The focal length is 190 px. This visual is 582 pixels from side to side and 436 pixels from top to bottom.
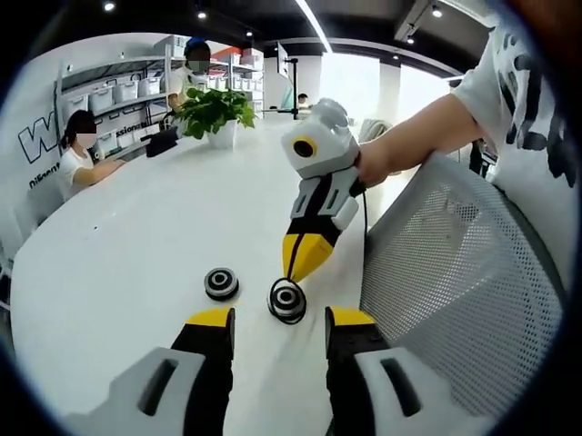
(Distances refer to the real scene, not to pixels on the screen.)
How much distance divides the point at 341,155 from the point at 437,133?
0.589ft

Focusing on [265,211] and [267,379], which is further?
[265,211]

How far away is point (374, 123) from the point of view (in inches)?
29.19

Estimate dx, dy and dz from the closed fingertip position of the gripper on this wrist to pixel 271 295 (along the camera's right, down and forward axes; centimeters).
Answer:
(-2.3, 2.4, 9.1)

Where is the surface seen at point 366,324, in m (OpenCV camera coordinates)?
(0.040, 0.052, 0.083)

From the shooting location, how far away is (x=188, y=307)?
19.8 centimetres

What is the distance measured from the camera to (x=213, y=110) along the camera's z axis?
0.65m

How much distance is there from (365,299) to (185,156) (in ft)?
2.72

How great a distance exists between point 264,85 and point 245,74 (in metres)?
0.81

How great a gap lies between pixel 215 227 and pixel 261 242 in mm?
96

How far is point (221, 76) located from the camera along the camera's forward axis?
2703 millimetres

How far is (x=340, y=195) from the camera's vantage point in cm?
18.6

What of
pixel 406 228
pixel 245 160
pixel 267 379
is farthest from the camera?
pixel 245 160

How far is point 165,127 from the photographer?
82.00 inches

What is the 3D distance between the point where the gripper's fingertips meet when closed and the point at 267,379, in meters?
0.10

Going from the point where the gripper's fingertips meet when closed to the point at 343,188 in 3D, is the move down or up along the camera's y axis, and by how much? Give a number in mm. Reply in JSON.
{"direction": "up", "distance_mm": 93}

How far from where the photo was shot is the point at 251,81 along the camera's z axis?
3.35 metres

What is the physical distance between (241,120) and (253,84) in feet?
12.55

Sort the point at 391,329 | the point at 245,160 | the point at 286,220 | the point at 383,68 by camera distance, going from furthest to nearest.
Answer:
1. the point at 383,68
2. the point at 245,160
3. the point at 286,220
4. the point at 391,329

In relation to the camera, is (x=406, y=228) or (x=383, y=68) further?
(x=383, y=68)

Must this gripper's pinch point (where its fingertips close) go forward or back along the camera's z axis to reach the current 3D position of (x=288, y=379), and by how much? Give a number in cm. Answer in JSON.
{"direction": "forward", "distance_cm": 2.5}

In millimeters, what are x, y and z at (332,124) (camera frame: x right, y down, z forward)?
(47, -104, 184)

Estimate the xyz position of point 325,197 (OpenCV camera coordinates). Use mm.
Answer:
(41, -28, 215)

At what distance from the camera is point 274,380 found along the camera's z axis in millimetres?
139

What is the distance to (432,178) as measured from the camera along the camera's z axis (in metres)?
0.21

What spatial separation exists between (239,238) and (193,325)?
0.23 meters

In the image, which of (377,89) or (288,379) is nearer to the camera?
(288,379)
